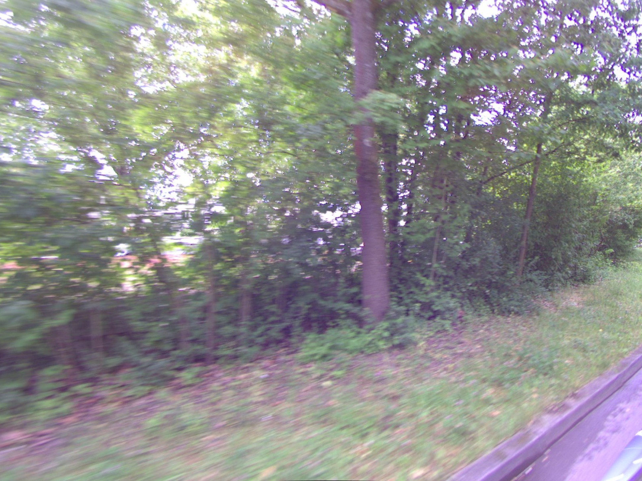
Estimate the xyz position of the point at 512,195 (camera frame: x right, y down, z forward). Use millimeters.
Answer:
(4525, -1030, 9311)

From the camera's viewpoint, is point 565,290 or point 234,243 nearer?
point 234,243

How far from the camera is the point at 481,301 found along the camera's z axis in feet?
23.3

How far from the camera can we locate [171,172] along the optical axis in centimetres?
449

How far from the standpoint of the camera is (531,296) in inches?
341

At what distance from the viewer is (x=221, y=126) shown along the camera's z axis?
12.5 ft

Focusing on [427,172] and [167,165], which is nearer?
[167,165]

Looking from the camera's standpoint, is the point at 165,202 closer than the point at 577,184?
Yes

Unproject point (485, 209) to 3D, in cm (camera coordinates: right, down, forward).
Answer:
(313, -57, 749)

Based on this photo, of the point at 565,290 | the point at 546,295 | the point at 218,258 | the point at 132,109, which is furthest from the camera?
the point at 565,290

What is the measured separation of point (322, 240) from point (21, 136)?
3589 millimetres

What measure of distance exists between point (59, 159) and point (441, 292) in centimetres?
532

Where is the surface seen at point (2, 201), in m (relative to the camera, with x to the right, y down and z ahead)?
(-2.48, -0.30, 3.15)

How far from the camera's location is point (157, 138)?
4.85 m

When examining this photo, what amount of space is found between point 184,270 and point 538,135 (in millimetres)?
7585

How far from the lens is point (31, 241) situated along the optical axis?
3355mm

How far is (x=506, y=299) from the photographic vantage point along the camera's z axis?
23.1ft

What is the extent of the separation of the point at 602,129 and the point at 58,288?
365 inches

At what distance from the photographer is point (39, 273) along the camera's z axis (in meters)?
3.55

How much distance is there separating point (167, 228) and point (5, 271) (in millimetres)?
1474

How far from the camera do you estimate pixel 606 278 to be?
12850 mm

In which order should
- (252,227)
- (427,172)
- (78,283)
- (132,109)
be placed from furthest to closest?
(427,172) → (252,227) → (78,283) → (132,109)

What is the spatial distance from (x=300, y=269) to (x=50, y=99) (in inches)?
126
